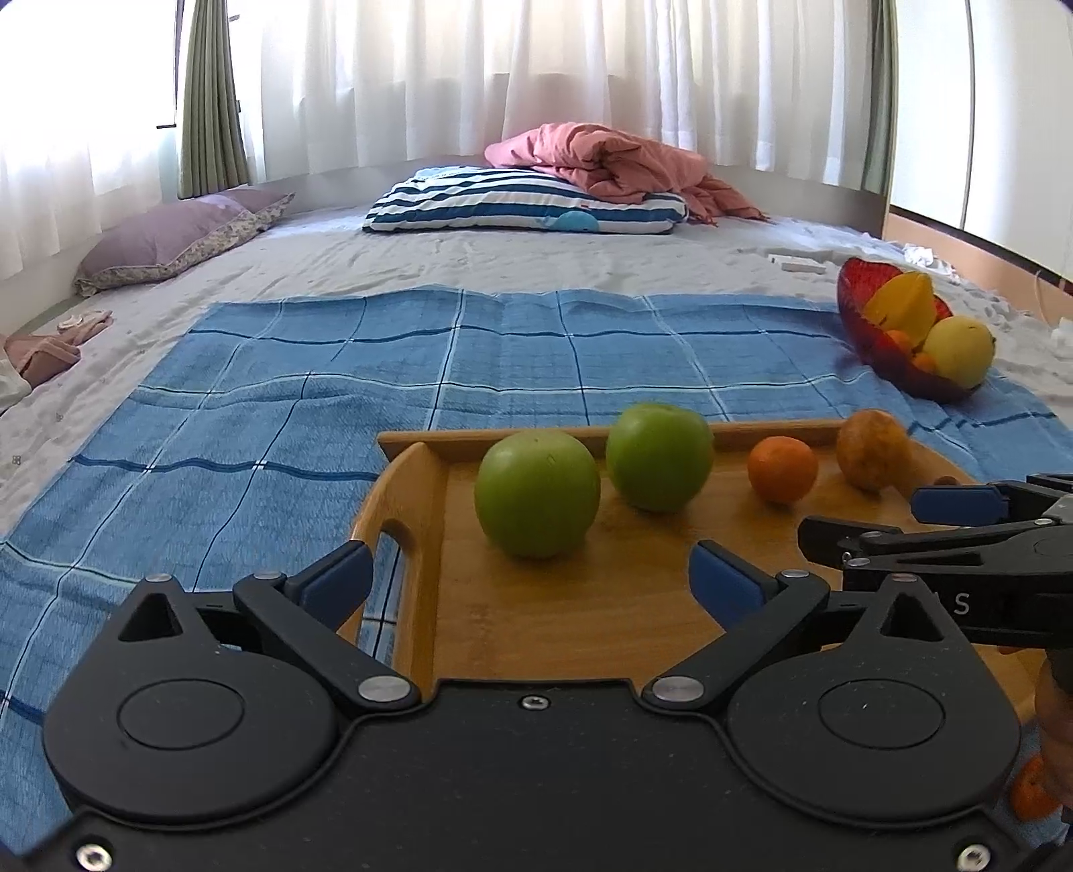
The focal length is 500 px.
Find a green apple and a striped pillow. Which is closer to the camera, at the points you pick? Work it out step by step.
Green apple: at (538, 479), depth ≈ 21.6 cm
Striped pillow: at (448, 195), depth ≈ 99.9 cm
Comparison: 21.6 < 99.9
Answer: green apple
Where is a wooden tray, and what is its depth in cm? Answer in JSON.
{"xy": [612, 610], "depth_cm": 21.0}
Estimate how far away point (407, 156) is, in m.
1.358
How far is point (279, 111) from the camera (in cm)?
122.7
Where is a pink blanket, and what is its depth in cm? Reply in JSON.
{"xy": [612, 165], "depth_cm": 96.0}
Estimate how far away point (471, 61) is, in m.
1.223
